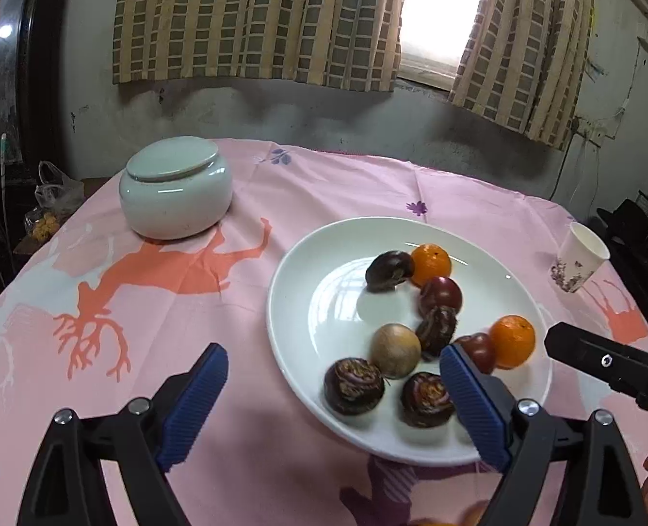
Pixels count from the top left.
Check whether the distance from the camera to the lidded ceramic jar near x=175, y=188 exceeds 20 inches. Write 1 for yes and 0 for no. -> 0
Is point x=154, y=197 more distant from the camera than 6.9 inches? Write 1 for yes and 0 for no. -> 1
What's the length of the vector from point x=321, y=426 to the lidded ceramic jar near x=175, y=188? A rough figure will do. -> 10 inches
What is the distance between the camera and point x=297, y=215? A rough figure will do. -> 14 inches
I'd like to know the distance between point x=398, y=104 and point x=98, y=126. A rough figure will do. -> 44 inches
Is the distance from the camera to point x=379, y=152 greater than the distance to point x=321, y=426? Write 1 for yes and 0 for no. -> 1
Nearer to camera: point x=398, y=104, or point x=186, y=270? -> point x=186, y=270
